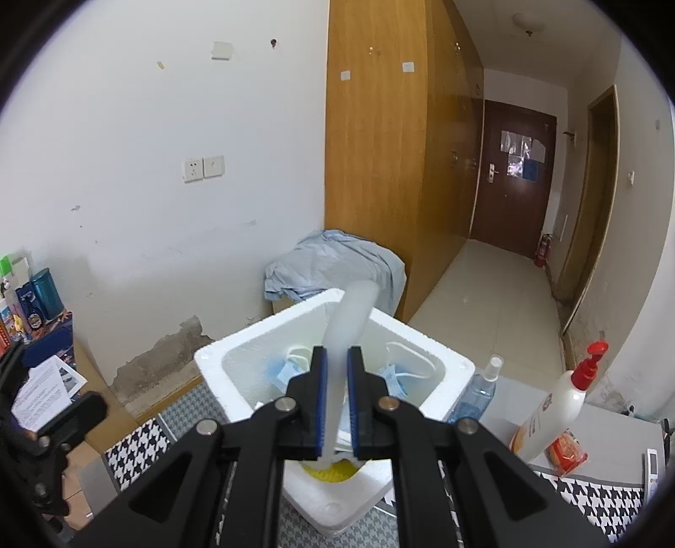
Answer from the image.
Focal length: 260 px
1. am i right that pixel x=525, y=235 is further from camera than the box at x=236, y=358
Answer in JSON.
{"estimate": true}
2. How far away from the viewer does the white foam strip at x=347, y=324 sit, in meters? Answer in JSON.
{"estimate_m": 0.130}
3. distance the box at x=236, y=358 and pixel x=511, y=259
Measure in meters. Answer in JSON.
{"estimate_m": 3.510}
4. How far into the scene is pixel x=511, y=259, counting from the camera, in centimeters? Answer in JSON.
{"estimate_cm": 279.8}
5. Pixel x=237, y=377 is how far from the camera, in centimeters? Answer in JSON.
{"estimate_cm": 21.2}
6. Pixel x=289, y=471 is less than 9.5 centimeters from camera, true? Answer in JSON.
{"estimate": false}
